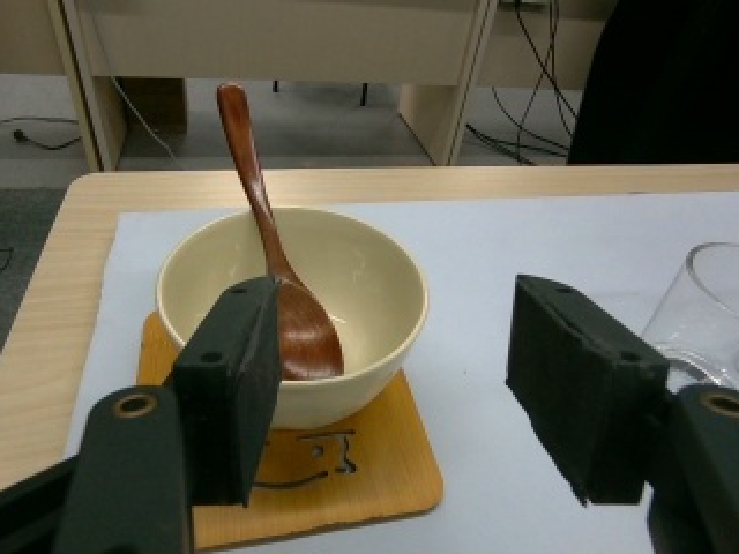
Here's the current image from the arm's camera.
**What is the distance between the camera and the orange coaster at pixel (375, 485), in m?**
About 0.226 meters

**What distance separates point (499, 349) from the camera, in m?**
About 0.306 meters

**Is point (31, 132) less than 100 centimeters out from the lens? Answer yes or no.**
No

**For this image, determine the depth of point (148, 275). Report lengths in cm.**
About 32.0 centimeters

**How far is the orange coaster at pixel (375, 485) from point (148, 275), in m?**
About 0.197 meters

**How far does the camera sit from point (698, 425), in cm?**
About 6.2 centimeters

